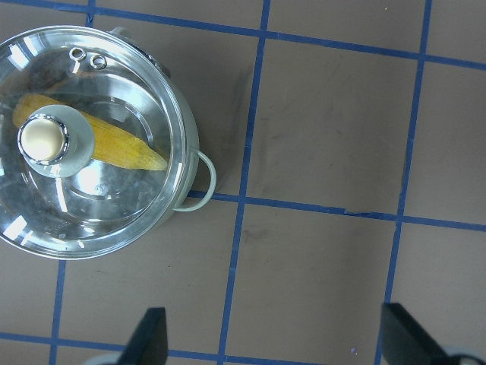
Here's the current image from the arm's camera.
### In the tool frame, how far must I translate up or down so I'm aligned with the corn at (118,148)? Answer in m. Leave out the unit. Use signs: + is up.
0.075

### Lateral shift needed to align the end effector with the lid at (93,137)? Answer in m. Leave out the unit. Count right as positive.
-0.158

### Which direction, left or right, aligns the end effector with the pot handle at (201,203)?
left

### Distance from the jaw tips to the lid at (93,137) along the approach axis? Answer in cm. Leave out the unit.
18.7

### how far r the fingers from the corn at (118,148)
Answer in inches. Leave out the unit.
12.3

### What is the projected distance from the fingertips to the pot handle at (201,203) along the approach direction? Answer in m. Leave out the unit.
0.232

